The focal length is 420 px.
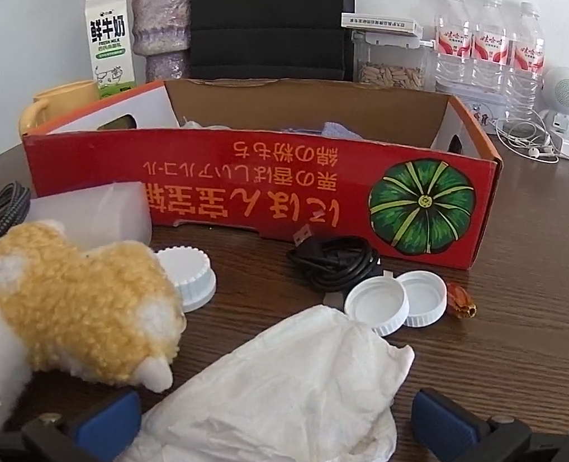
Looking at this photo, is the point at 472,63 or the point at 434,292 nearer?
the point at 434,292

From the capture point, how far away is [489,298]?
0.699ft

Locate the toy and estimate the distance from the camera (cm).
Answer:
(71, 317), 13.4 cm

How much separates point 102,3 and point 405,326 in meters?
0.696

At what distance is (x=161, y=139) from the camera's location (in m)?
0.241

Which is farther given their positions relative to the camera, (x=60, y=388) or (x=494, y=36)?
(x=494, y=36)

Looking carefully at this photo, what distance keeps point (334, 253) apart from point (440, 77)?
51.2 cm

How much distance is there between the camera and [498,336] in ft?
0.610

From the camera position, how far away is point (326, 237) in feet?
0.775

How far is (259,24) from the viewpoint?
59.8 centimetres

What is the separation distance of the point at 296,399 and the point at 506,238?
0.226 m

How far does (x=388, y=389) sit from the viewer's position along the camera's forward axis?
0.128m

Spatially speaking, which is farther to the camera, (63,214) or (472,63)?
(472,63)

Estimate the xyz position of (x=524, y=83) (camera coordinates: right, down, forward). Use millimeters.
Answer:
(386, -255, 568)

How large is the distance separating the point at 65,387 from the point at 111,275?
0.062 meters

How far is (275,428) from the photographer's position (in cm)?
11.3

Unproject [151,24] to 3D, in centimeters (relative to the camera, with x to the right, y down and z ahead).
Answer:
(-22.0, -36.1, 62.4)

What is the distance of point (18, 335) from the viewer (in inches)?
5.23

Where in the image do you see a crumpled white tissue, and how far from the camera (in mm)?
(278, 395), 125 mm

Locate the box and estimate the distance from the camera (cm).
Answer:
(266, 194), 24.4 cm

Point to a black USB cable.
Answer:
(333,261)
